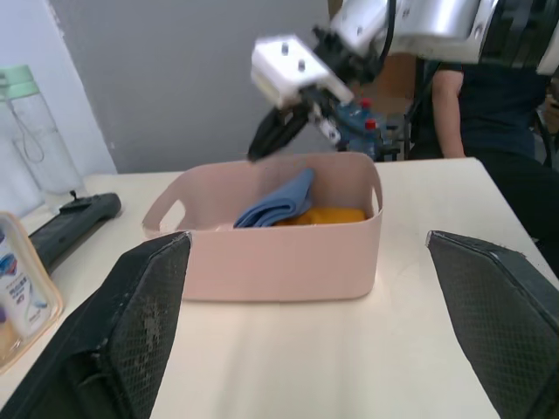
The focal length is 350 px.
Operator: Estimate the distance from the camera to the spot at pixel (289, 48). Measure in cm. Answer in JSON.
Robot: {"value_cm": 26.5}
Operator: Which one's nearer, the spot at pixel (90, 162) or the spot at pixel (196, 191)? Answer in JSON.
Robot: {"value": "spot at pixel (196, 191)"}
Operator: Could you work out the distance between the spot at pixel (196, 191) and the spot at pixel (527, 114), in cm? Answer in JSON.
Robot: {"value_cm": 105.8}
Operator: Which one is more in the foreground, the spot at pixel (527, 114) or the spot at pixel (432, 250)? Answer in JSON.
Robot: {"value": "spot at pixel (432, 250)"}
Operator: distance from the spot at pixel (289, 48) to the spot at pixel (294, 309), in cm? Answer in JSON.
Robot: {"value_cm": 23.7}
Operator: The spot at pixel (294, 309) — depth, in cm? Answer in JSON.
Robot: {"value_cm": 34.3}
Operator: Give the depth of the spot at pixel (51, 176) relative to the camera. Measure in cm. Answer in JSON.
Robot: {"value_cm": 60.1}
